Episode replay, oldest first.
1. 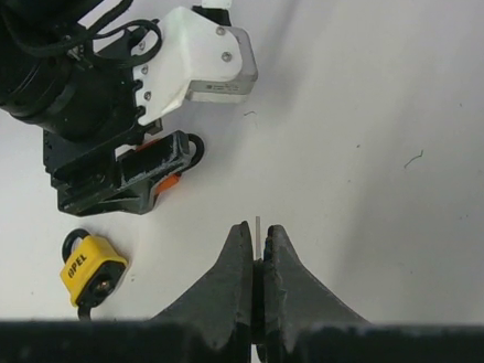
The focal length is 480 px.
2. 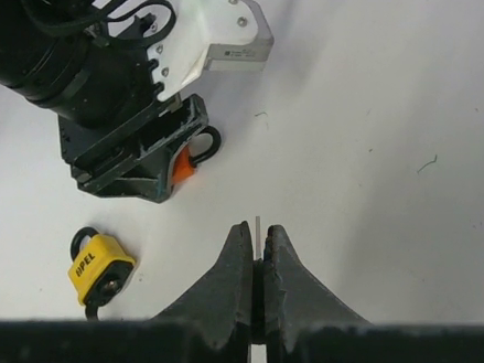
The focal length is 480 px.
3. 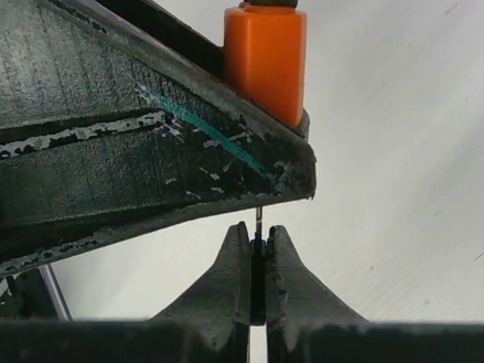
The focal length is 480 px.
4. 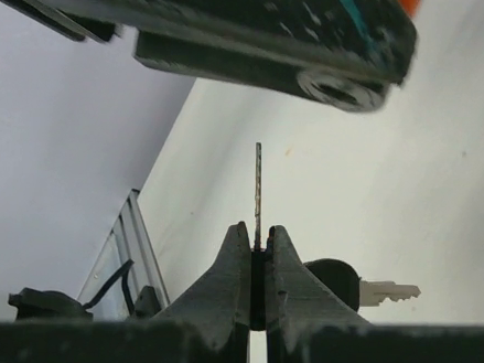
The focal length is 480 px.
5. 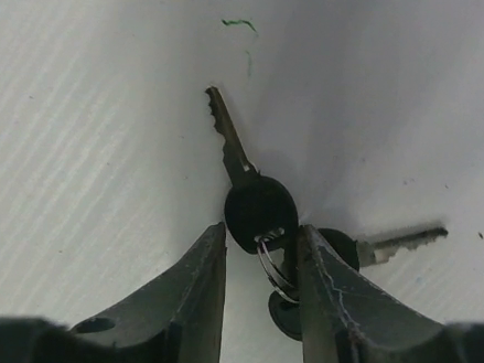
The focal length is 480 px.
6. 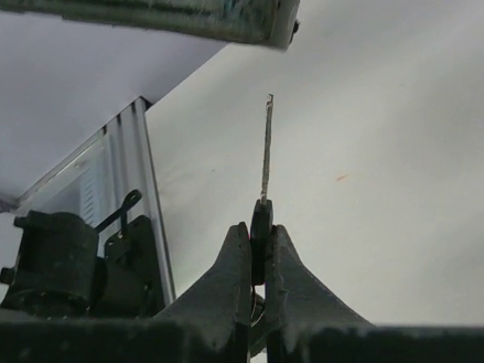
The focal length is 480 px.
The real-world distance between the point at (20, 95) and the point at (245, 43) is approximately 63 cm.
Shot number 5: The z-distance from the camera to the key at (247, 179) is 15 cm.
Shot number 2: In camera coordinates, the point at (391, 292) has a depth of 30 cm.
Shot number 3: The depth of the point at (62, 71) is 10 cm.
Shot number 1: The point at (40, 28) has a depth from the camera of 24 cm.
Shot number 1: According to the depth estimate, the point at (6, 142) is 50 cm from the camera.
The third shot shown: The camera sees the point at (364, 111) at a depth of 37 cm.
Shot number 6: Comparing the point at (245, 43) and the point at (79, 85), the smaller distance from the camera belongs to the point at (245, 43).
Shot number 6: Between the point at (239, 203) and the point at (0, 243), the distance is 21 cm.
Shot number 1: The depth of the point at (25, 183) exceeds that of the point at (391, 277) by 17 cm.
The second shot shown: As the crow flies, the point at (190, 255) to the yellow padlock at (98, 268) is 7 cm.
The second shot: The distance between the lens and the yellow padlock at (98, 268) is 37 cm.
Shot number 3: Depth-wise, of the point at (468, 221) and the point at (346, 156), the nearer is the point at (468, 221).
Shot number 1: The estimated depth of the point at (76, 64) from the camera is 27 cm.
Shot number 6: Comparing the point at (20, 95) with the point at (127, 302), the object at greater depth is the point at (20, 95).
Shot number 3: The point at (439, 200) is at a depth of 32 cm.
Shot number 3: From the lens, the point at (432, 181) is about 33 cm away.
